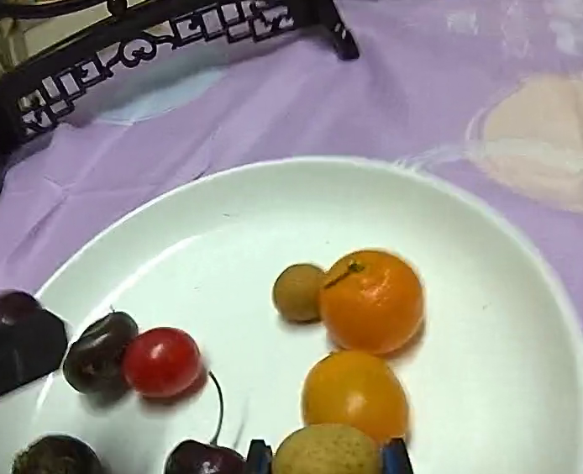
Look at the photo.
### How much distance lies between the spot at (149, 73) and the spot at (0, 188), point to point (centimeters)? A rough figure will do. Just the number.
19

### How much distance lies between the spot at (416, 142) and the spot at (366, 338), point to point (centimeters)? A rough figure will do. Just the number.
17

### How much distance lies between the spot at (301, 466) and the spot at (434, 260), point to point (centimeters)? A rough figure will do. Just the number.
13

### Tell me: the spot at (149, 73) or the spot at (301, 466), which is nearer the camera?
spot at (301, 466)

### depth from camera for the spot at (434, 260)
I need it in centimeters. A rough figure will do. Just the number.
22

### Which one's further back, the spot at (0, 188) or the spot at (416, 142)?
spot at (0, 188)

